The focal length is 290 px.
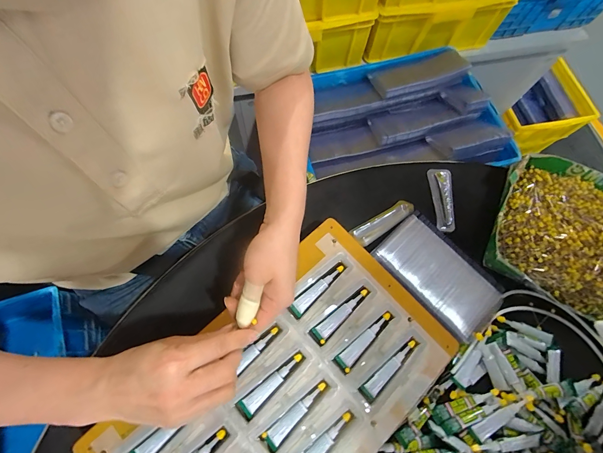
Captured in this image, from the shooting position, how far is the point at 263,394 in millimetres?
329

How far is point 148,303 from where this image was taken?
0.39 m

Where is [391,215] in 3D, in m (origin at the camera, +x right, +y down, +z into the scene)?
(0.135, -0.016, 0.436)

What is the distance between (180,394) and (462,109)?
805mm

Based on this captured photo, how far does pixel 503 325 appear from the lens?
0.39 m

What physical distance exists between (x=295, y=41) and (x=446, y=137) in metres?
0.53

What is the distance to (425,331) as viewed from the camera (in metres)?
0.36

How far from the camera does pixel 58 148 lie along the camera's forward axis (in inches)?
6.74

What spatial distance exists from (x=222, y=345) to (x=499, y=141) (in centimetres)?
73.3

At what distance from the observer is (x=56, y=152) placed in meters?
0.17

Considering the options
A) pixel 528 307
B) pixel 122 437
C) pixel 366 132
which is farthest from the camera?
pixel 366 132

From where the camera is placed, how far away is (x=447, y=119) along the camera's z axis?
2.365ft

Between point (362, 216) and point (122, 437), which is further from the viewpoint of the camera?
point (362, 216)

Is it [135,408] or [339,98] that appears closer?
[135,408]

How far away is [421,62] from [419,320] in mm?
736

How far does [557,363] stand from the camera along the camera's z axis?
0.38 meters

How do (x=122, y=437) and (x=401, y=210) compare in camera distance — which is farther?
(x=401, y=210)

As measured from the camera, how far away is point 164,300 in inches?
15.44

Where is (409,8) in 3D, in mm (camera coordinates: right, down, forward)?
(248, -498, 664)

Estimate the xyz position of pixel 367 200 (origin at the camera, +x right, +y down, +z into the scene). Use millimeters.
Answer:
(102, -41, 448)

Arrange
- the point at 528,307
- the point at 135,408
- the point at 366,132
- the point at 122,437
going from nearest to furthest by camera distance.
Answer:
the point at 135,408 < the point at 122,437 < the point at 528,307 < the point at 366,132

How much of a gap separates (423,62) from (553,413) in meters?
0.81

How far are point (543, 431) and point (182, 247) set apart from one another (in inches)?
20.59
